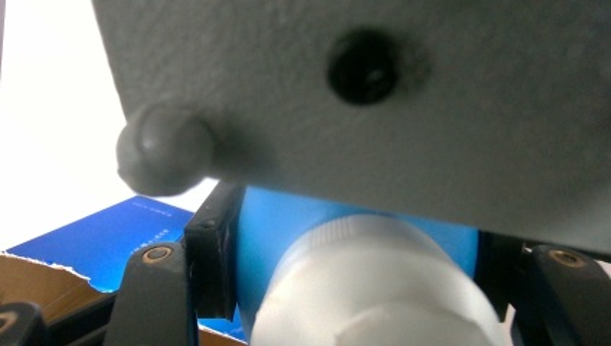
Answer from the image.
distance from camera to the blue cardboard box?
Roughly 10.3 inches.
